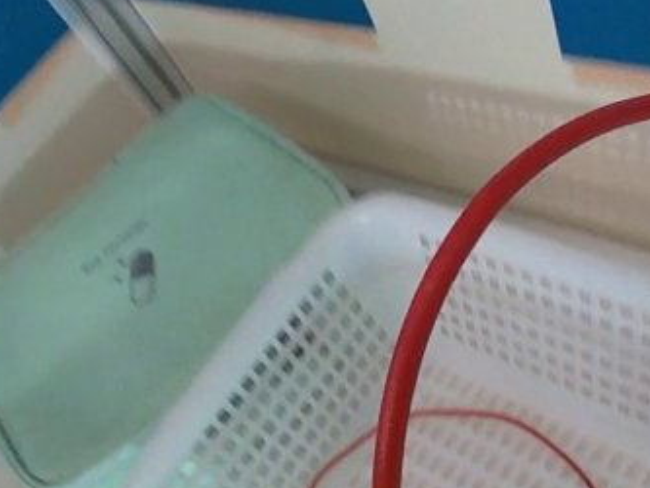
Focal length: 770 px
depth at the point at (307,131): 636 mm
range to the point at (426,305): 85 mm
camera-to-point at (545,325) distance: 382 mm
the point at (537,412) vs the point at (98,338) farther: the point at (98,338)
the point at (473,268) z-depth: 395 mm
